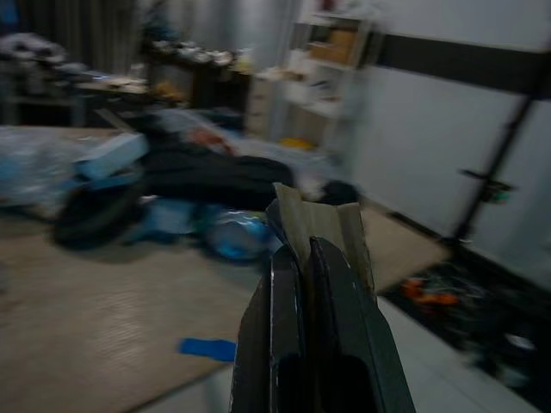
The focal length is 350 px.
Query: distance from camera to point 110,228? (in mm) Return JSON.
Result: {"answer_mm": 386}
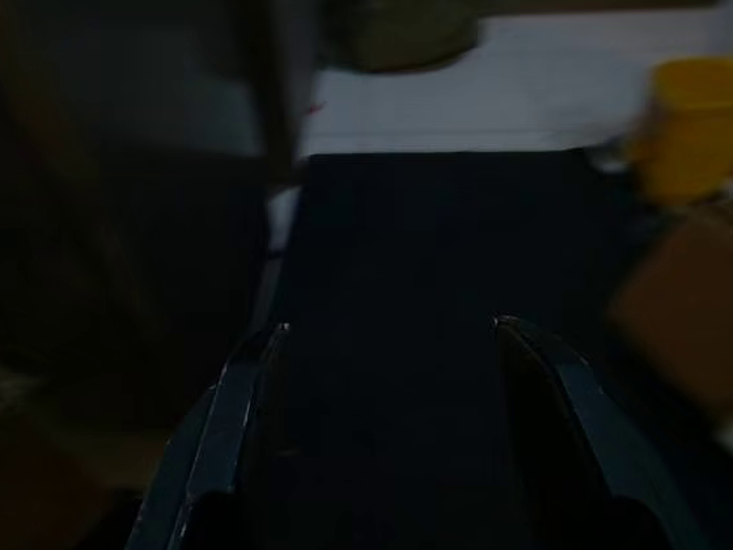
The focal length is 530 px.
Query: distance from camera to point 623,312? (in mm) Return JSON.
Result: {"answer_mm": 879}
